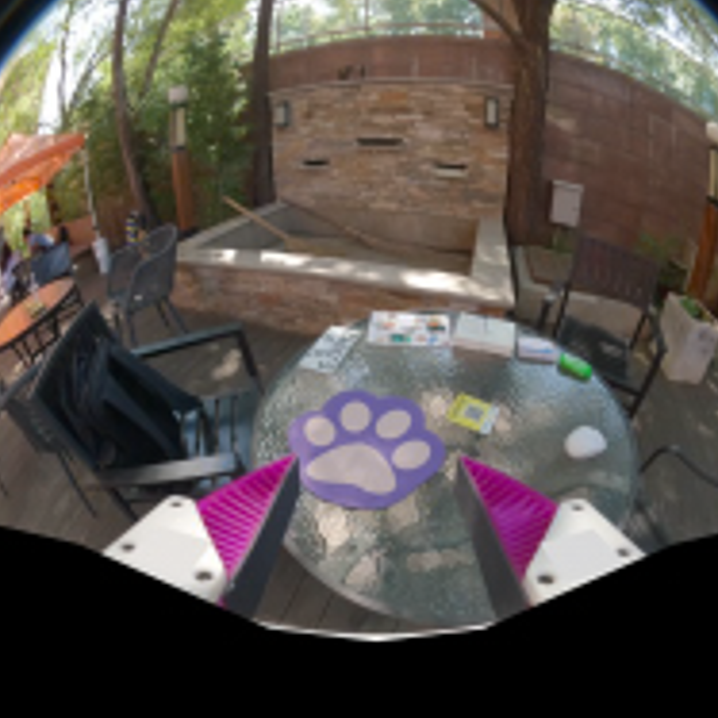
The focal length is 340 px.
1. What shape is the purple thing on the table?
It is shaped like an animal's paw print, with a large pad and four toes.
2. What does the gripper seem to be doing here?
It seems to be reaching toward the items on the table with its jaws open and nothing held between them.
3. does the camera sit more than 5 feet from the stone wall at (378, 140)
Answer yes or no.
Yes.
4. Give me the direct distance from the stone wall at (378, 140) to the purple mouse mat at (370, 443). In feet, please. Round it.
11
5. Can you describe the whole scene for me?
This is an outdoor patio with a glass-topped table, dark chairs and a stone feature behind it, with trees all around. Several small items and papers lie on the table, and a gripper with magenta and dark fingers reaches in from the near side. An orange umbrella and another table are off to the left.
